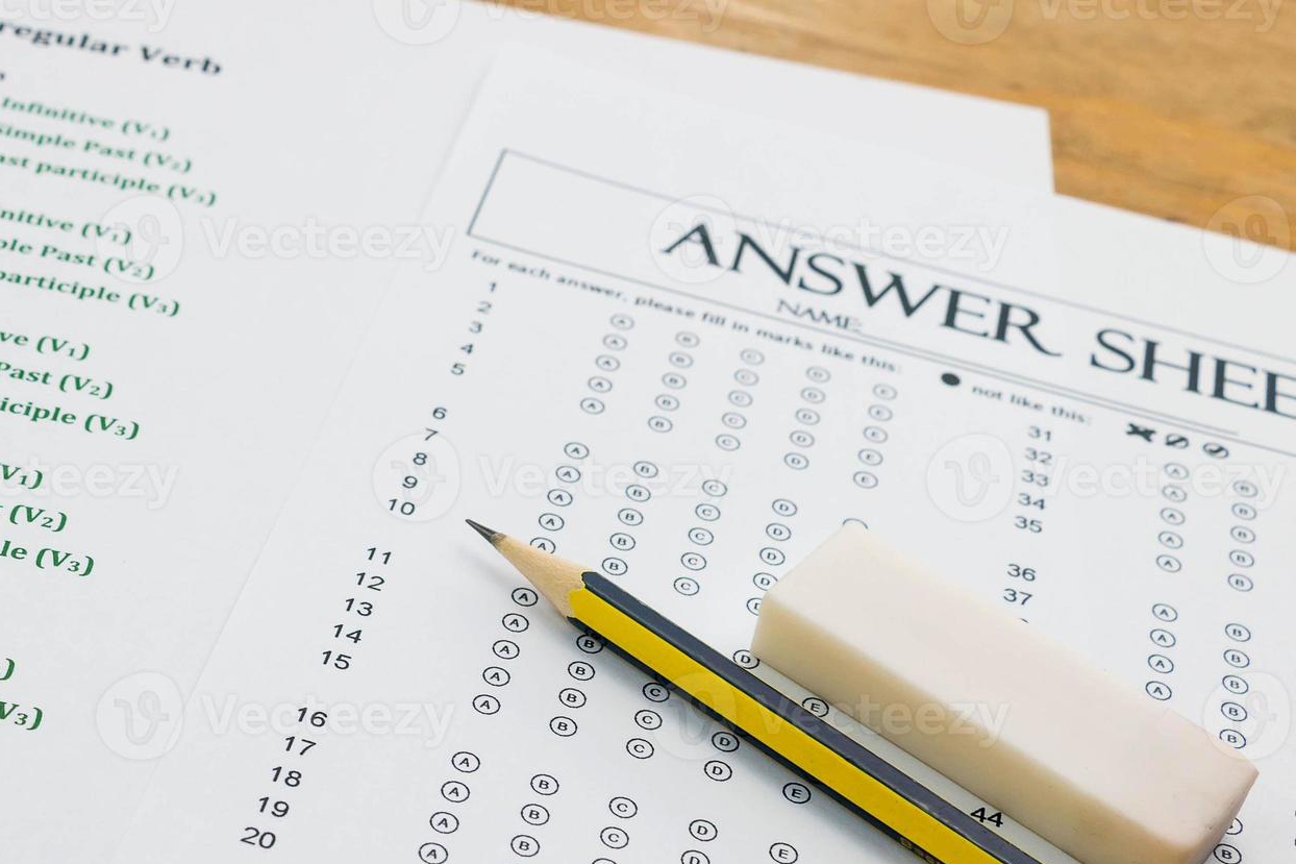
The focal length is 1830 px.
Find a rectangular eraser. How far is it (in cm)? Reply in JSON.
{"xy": [1003, 711], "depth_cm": 18.9}
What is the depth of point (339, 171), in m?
0.249
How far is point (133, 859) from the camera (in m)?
0.185
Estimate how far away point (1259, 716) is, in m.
0.203
